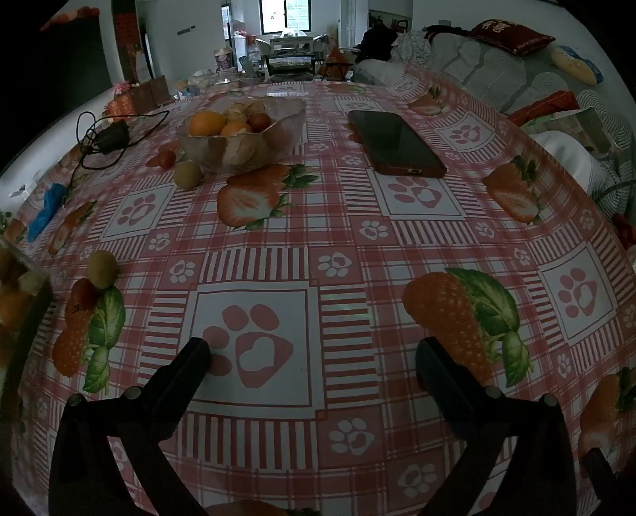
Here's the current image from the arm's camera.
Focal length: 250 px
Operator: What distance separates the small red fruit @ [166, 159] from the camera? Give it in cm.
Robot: Approximately 21.2 centimeters.
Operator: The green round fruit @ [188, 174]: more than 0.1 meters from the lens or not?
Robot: yes
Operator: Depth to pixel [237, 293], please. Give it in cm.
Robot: About 13.0 centimeters.
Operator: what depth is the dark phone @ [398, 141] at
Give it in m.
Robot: Looks like 0.222 meters.
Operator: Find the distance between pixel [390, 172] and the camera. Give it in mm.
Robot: About 196 millimeters.
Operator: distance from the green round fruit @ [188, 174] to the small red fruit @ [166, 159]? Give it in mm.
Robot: About 73 millimeters.
